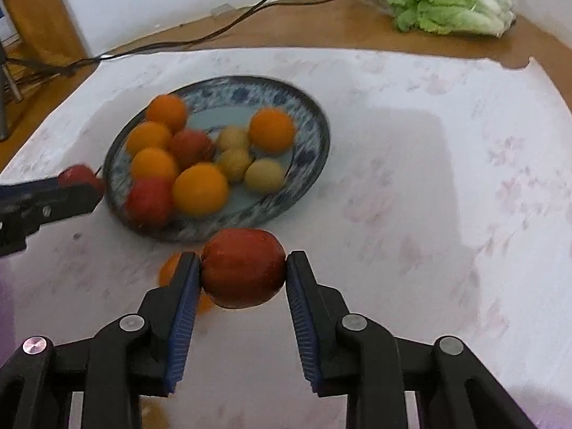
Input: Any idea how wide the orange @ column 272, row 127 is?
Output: 1.3 inches.
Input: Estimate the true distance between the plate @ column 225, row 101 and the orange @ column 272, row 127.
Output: 3.4 inches.
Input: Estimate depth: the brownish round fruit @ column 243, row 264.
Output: 4.4 inches.
